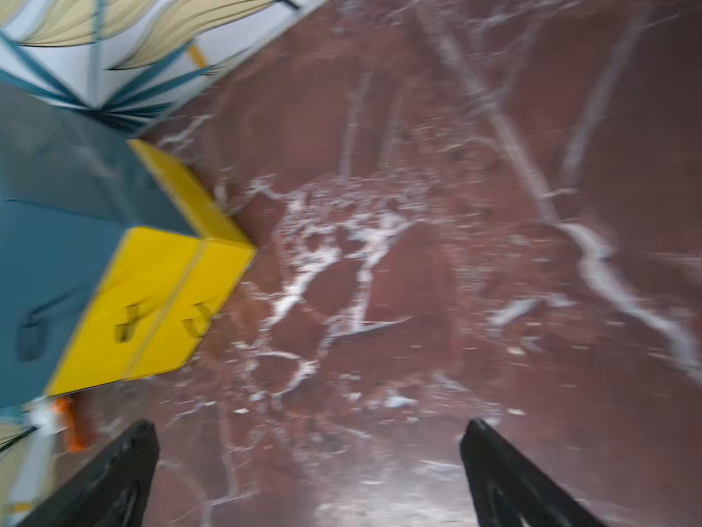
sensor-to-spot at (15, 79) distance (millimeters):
371
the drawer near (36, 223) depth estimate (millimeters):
162
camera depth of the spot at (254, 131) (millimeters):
373
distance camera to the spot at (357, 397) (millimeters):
295
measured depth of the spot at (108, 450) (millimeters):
72
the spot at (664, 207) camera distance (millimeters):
229
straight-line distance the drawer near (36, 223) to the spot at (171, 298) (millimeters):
141
